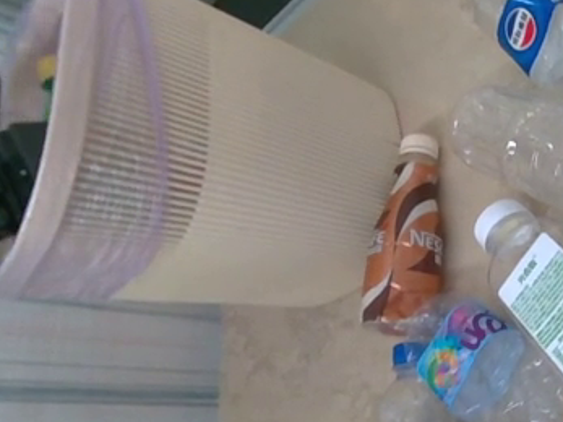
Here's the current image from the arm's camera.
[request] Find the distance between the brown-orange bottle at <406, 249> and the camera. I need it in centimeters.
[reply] 48.0
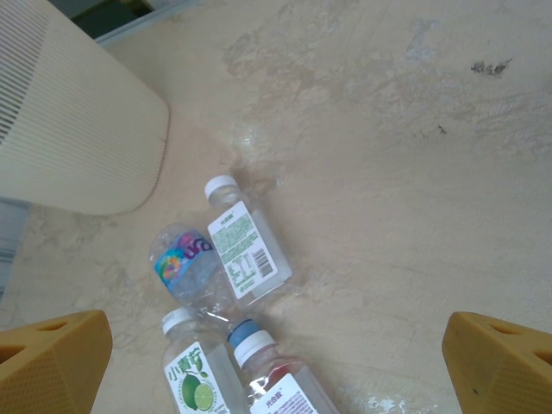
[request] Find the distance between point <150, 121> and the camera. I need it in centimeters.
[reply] 49.1
